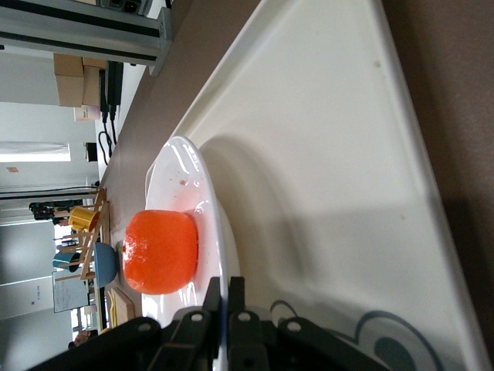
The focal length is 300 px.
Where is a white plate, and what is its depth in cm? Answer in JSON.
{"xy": [181, 187], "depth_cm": 25.9}
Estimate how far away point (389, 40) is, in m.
0.11
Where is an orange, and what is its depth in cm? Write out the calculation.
Pixel: (160, 243)
Edges: (160, 210), (160, 293)
Apparent span = 293 - 210 = 83 px
Actual span ≈ 6.2 cm
Distance = focal length × actual span / apparent span = 300 × 6.2 / 83 = 22.4 cm
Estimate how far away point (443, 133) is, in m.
0.10
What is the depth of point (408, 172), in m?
0.10
